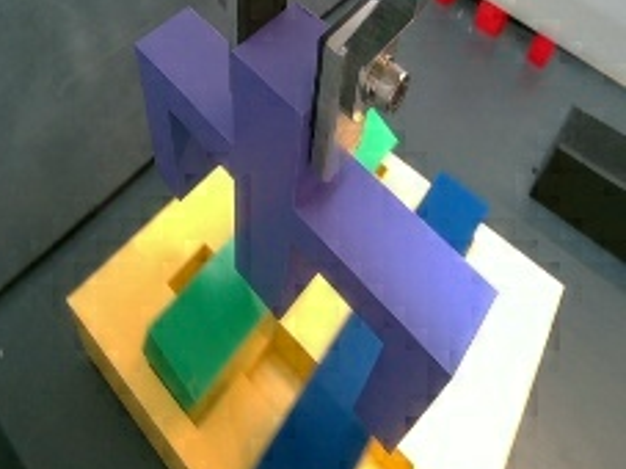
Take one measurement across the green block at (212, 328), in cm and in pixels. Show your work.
Physical size ≈ 3.8 cm
Endpoints: (179, 299), (237, 349)
Apparent size = sqrt((237 - 179)^2 + (349 - 299)^2) = 77 px
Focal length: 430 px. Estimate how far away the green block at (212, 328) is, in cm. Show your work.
Distance from the camera = focal length * physical size / apparent size = 430 * 3.8 / 77 = 21.2 cm
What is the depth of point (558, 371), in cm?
31.9
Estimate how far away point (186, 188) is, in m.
0.238
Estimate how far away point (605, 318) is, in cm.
34.6
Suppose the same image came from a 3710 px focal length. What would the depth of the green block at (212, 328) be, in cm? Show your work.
Distance from the camera = focal length * physical size / apparent size = 3710 * 3.8 / 77 = 183.1 cm
